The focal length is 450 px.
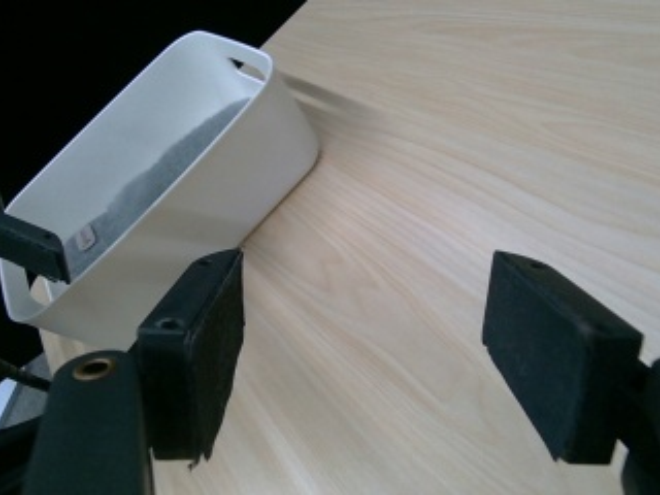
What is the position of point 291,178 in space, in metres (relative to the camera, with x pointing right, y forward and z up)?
(-0.033, 0.384, 0.059)

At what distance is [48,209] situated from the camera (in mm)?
450

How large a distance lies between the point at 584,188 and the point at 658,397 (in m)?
0.247

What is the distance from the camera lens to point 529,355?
0.084 meters

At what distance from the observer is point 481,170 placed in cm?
31.7

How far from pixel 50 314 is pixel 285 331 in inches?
6.41

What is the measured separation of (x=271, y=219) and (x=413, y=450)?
8.74 inches

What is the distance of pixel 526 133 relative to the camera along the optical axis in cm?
31.6

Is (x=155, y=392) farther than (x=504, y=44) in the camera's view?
No

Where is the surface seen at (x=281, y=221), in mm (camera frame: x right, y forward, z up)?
(-42, 384, 22)

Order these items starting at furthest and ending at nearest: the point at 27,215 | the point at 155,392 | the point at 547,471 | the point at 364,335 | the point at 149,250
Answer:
1. the point at 27,215
2. the point at 149,250
3. the point at 364,335
4. the point at 547,471
5. the point at 155,392

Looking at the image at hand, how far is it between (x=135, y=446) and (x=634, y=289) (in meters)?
0.256

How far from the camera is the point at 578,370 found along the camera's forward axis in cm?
7.0

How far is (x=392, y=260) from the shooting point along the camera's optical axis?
0.312 meters

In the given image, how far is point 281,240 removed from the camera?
1.222ft

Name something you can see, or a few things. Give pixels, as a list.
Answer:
- bin [184, 174]

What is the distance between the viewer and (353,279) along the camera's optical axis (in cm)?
31.9
